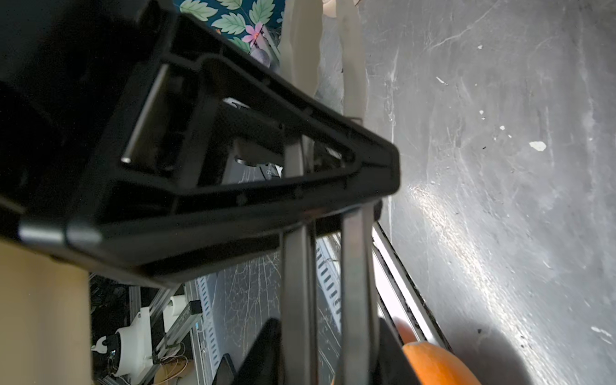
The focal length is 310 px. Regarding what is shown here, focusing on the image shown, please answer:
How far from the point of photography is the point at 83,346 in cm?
9.8

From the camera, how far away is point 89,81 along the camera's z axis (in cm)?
7.3

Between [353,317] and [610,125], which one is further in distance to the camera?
[610,125]

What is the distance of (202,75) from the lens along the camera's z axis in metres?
0.09

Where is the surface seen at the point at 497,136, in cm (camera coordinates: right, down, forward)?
(19.6, -5.5, 30.9)

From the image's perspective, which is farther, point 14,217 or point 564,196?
point 564,196

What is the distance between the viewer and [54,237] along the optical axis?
0.219 ft

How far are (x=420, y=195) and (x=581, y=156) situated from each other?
0.510 ft

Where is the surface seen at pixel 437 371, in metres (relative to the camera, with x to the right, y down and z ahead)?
(0.109, 0.139, 0.272)

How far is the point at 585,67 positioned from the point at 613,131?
5.8 cm

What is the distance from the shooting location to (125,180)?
2.75 inches

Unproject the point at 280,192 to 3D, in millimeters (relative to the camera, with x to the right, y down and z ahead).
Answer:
(-7, 0, 85)

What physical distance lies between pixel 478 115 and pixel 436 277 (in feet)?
0.57

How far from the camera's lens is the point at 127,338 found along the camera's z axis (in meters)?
0.95

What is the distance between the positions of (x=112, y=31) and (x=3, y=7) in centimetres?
2.0

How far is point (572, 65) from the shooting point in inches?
10.30

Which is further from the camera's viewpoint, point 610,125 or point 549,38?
point 549,38

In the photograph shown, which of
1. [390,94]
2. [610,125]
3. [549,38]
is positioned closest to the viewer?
[610,125]

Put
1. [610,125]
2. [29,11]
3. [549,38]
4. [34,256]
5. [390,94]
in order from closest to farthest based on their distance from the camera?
[29,11]
[34,256]
[610,125]
[549,38]
[390,94]

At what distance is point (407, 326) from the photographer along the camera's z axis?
375 millimetres

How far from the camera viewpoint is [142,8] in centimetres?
7.7

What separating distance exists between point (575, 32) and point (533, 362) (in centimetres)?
28.1

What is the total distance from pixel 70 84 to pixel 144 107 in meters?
0.01
